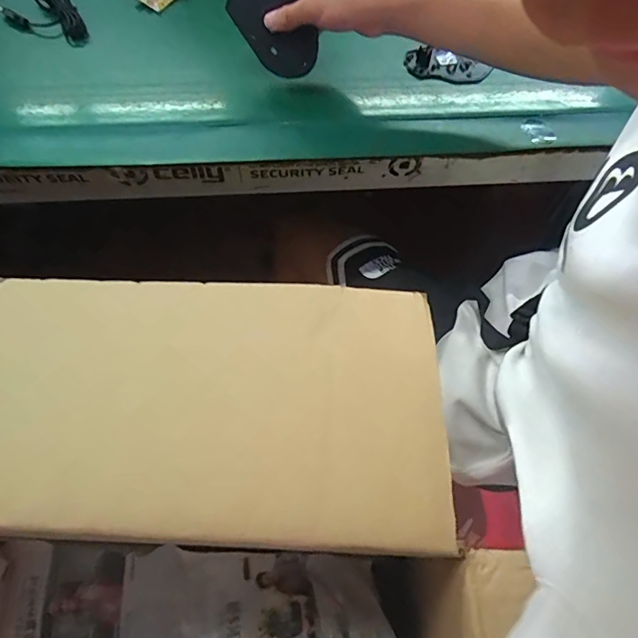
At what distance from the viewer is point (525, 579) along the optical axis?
245 mm

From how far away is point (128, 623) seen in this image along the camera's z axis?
1.318 feet

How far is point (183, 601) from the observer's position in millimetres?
395

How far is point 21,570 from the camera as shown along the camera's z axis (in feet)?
1.310

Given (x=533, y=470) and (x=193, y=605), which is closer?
(x=533, y=470)

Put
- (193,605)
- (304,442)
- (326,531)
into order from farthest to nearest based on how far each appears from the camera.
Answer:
(193,605), (304,442), (326,531)

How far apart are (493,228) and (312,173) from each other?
277 mm

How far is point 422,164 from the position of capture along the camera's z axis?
18.61 inches

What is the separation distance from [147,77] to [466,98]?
367mm

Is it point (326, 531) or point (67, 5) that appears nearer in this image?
point (326, 531)

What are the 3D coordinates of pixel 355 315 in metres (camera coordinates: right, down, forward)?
(0.027, -0.005, 0.338)

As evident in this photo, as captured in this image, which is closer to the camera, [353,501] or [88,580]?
[353,501]

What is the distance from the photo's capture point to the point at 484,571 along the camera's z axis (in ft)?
0.837

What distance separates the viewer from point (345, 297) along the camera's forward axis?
1.129 ft

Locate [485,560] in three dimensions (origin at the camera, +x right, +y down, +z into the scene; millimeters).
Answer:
(90, 128, 258)

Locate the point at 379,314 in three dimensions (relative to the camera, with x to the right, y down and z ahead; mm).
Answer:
(45, -5, 340)

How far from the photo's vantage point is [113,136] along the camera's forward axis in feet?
1.480

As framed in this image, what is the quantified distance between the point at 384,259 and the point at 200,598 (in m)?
0.416

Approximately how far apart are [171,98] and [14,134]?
16.0 cm

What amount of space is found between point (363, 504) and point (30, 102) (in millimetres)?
515

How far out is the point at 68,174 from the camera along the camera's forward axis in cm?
44.6

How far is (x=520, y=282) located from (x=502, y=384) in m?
0.172

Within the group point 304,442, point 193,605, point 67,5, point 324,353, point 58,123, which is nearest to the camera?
point 304,442
